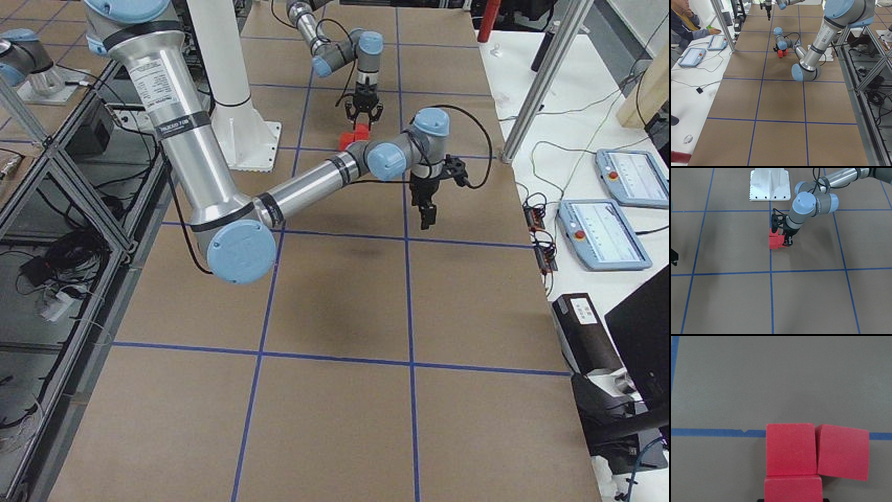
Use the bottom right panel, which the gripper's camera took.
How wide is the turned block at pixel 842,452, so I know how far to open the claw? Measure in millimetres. 54 millimetres.
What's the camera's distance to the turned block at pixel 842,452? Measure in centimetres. 16.2 centimetres.
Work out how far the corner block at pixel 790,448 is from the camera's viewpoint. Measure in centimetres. 16.1 centimetres.
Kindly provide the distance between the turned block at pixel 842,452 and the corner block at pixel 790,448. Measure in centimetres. 5.3 centimetres.
